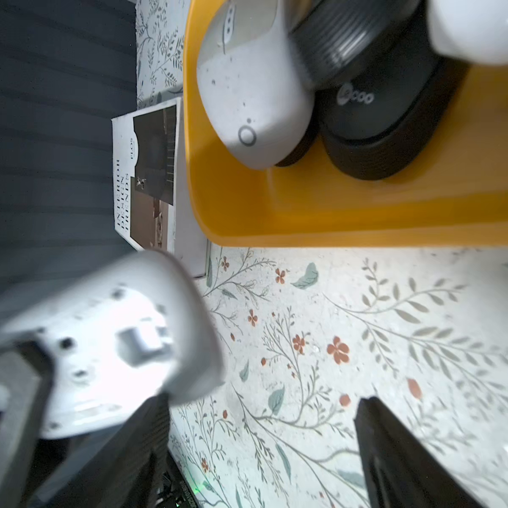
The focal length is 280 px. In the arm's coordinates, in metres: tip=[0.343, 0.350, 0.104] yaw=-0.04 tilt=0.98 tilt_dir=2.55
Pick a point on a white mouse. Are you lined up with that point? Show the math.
White mouse: at (256, 99)
Going straight down, the gripper lands at: (402, 349)
Gap right in the image ≈ -0.039 m
Gap up in the image ≈ 0.119 m
Image right, in the arm's axes = (cos(yaw), sin(yaw)) = (cos(-0.04), sin(-0.04)) = (0.999, -0.040)
Image up, in the arm's axes = (-sin(yaw), cos(yaw)) = (0.040, 0.999)
Move = gap right × image right + gap up × image up = -0.039 × (0.999, -0.040) + 0.119 × (0.040, 0.999) = (-0.034, 0.120) m
Target = tip + move = (0.343, 0.350) + (-0.034, 0.120) = (0.309, 0.470) m
Length of the move = √((-0.034)² + 0.120²) = 0.125 m
Lined up (within 0.02 m)? 0.125 ≥ 0.02, so no
